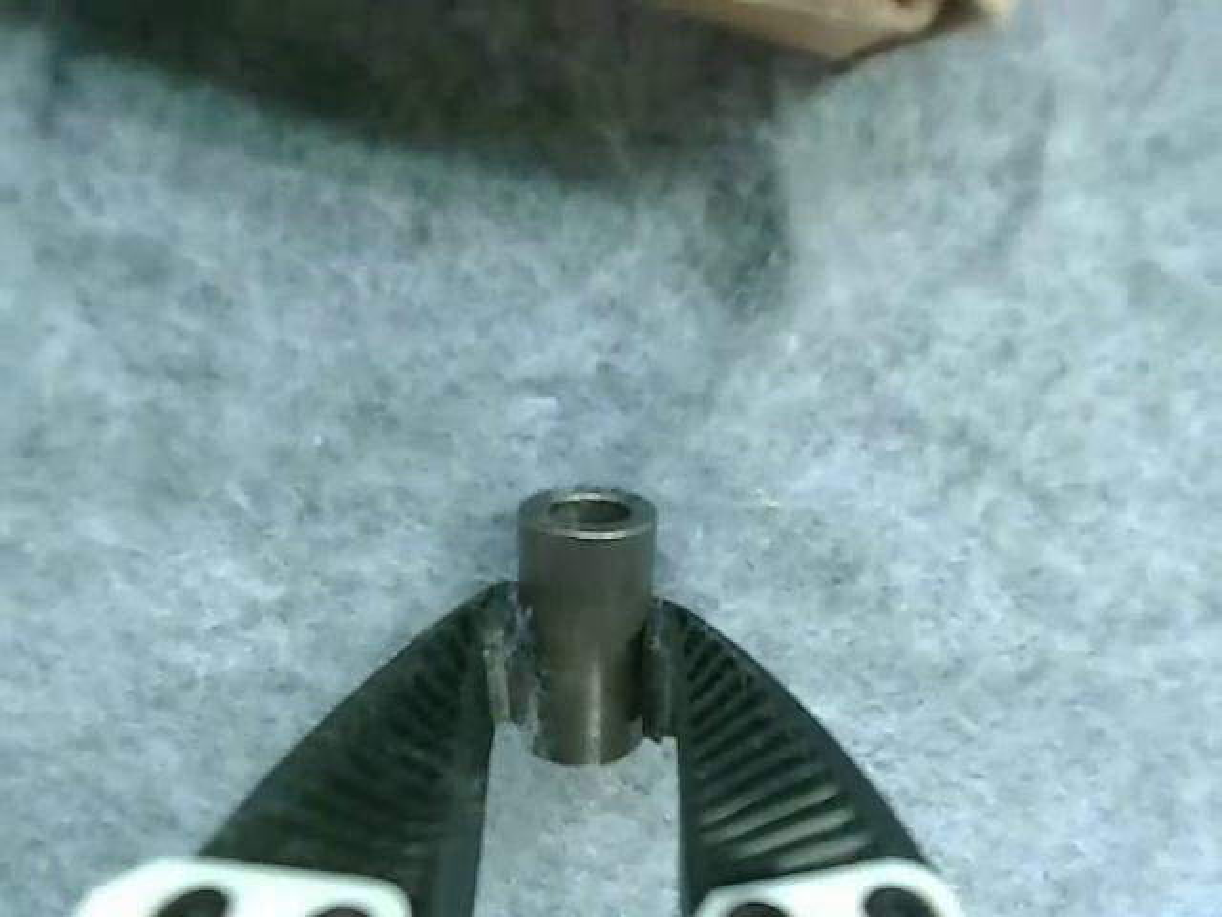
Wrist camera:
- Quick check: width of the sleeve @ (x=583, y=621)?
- Approx. 2.3 cm
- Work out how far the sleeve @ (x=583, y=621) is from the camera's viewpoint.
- Approx. 10.9 cm
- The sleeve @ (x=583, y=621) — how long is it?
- Approx. 3.7 cm
